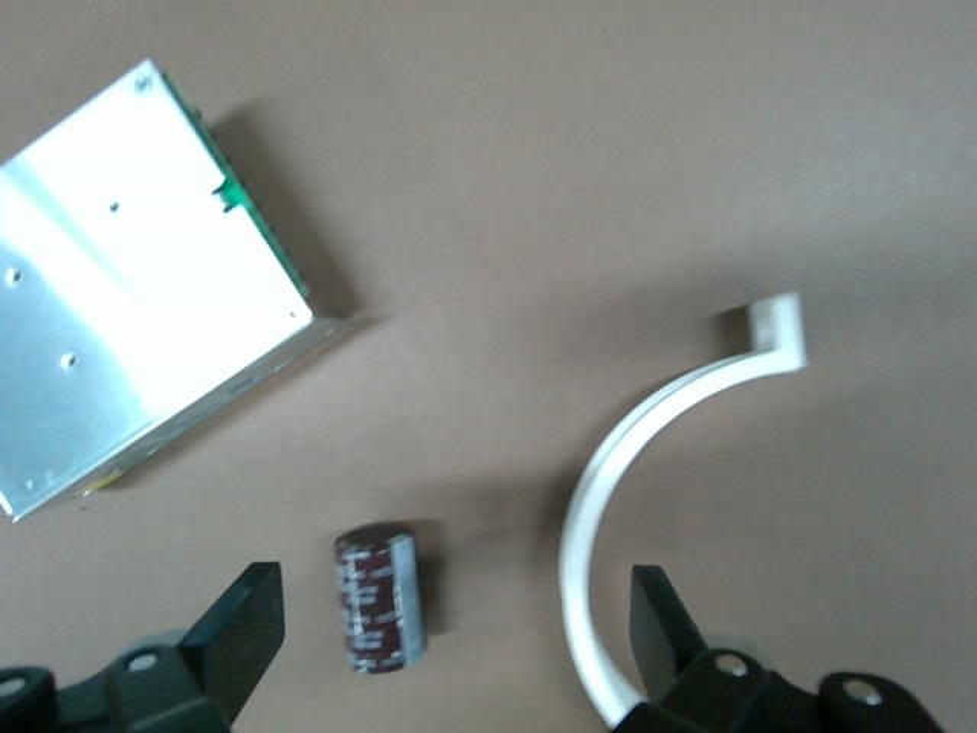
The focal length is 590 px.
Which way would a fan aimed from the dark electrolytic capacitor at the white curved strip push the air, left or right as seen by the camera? right
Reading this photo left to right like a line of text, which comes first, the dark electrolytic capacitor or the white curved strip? the dark electrolytic capacitor
